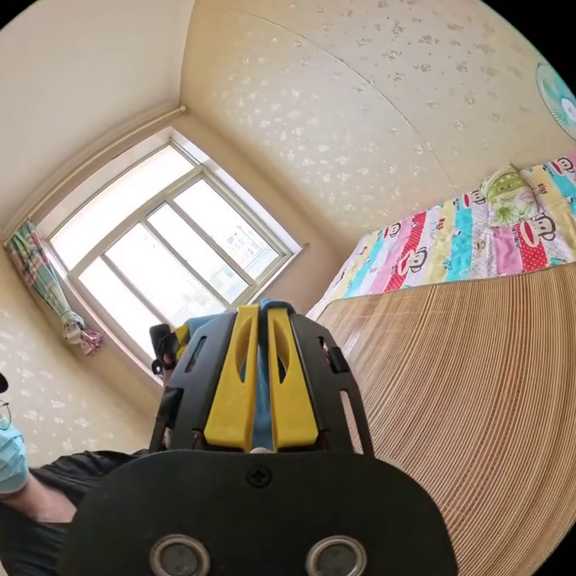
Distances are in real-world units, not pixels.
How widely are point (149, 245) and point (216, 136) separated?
1298 mm

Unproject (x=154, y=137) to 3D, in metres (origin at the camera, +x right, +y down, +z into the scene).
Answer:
(-1.319, -1.641, 1.672)

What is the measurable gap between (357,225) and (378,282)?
0.83 metres

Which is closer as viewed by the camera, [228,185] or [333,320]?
[333,320]

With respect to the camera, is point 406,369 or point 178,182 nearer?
point 406,369

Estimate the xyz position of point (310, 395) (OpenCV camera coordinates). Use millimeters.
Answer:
(9, 38, 70)

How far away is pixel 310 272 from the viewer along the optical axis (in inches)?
77.94

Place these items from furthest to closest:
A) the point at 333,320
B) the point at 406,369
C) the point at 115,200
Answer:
the point at 115,200
the point at 333,320
the point at 406,369

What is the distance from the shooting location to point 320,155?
1.49 meters

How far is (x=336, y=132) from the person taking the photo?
126.2cm

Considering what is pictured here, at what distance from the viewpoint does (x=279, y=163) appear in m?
1.78

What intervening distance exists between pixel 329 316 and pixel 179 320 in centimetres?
123.6

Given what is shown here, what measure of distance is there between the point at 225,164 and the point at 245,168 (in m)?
0.20

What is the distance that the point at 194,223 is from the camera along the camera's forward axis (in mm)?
1853

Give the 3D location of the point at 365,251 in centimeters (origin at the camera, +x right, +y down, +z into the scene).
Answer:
(57.7, -27.8, 155.7)

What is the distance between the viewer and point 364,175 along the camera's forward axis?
1.40m

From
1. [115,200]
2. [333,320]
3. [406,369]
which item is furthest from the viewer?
[115,200]

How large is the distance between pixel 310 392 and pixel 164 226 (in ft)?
6.98

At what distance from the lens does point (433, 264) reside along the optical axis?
0.86 meters

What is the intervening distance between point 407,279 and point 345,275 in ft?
1.90

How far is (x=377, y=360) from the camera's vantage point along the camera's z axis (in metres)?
0.72

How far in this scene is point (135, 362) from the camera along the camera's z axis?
129.6cm
